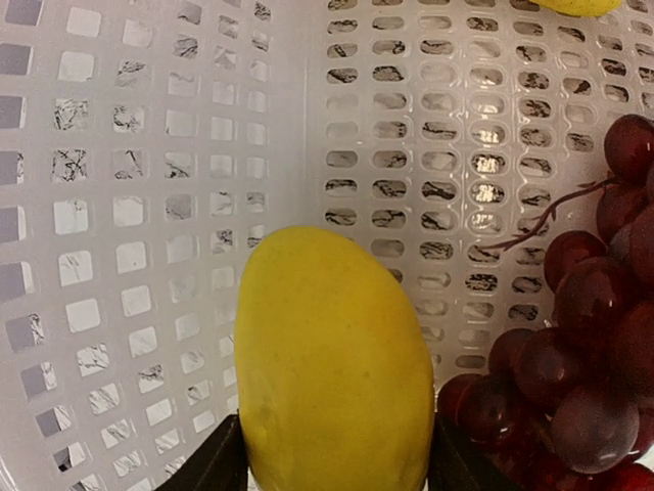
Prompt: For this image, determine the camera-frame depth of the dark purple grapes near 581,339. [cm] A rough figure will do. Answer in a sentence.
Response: The camera is separated from the dark purple grapes near 581,339 by 6 centimeters.

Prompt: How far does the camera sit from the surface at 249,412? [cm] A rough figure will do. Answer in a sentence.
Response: The camera is separated from the surface at 249,412 by 8 centimeters.

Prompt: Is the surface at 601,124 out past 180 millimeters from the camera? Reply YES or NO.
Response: NO.

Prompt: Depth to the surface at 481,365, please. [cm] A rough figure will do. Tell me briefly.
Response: The surface at 481,365 sits 11 centimeters from the camera.

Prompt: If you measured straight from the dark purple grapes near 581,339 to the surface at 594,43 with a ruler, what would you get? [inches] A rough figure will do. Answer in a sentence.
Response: The distance from the dark purple grapes near 581,339 to the surface at 594,43 is 4 inches.

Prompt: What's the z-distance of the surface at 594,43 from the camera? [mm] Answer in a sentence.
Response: Measured from the camera, the surface at 594,43 is 80 millimeters away.

